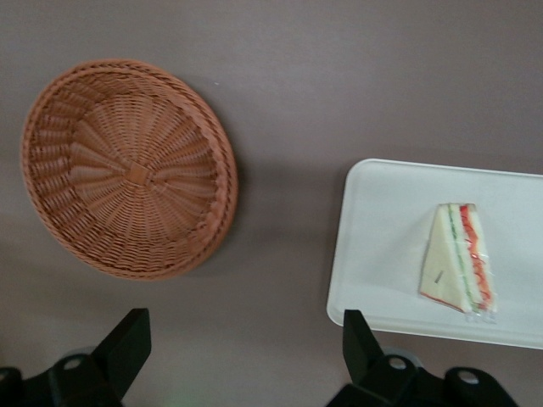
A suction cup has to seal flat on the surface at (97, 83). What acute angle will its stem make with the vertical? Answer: 60 deg
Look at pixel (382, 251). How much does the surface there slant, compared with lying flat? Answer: 0 deg
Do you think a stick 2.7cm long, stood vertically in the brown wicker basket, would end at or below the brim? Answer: yes
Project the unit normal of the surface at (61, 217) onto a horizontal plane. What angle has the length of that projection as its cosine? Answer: 27 deg
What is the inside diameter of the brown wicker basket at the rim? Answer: 27.4cm
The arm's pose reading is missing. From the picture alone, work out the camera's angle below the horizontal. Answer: 73 deg
